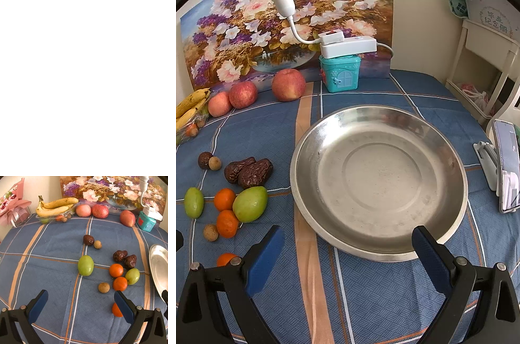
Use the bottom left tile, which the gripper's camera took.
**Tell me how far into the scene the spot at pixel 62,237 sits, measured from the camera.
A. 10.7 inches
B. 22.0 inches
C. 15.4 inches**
A. 10.7 inches

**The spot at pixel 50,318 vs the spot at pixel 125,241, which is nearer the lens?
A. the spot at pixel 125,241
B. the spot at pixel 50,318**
B. the spot at pixel 50,318

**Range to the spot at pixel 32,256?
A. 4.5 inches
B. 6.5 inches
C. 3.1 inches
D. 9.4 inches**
D. 9.4 inches

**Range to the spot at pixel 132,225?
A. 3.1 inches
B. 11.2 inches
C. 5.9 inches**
B. 11.2 inches

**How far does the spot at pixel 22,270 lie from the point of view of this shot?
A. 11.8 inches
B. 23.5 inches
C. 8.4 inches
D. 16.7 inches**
C. 8.4 inches

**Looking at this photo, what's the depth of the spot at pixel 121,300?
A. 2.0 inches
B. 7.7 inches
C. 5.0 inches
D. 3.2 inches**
D. 3.2 inches

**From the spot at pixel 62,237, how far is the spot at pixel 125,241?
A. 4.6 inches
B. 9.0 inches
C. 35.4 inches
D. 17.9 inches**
B. 9.0 inches

